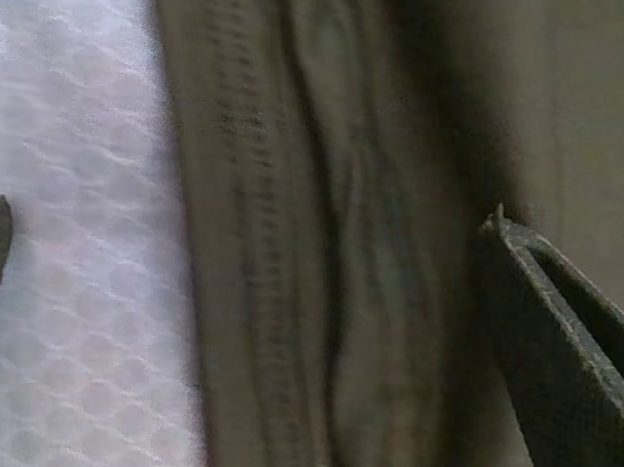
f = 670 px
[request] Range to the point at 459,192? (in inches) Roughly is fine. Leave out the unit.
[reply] 5
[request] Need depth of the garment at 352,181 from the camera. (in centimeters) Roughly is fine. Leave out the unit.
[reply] 13
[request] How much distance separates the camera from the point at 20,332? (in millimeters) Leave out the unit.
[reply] 115
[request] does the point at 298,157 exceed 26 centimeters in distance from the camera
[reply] nope
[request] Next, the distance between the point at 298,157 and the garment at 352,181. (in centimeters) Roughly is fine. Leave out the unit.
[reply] 1
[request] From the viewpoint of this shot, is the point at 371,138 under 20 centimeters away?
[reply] yep
